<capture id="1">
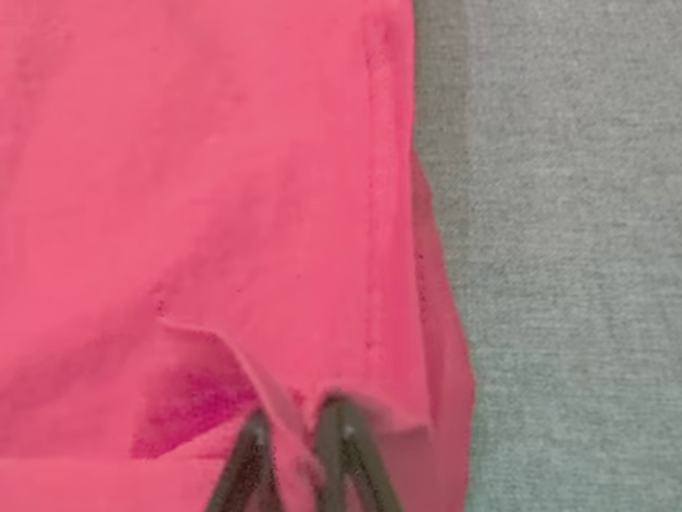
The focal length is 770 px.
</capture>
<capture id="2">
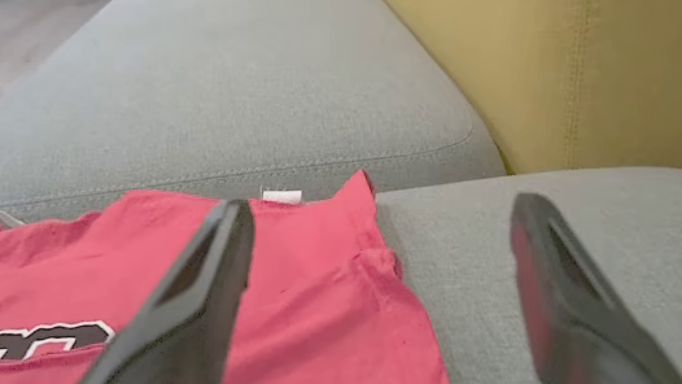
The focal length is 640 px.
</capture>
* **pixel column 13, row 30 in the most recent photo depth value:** 266cm
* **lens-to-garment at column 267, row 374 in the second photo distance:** 25cm
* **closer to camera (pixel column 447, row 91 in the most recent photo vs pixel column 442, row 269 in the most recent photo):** pixel column 442, row 269 in the most recent photo
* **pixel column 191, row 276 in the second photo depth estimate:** 9cm
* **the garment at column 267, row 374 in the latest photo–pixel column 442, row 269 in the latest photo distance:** 12cm
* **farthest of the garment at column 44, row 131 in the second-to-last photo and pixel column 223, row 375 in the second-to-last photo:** the garment at column 44, row 131 in the second-to-last photo
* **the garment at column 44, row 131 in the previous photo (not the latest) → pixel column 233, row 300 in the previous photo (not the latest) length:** 7cm
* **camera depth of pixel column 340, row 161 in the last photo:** 57cm
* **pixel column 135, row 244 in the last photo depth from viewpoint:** 38cm
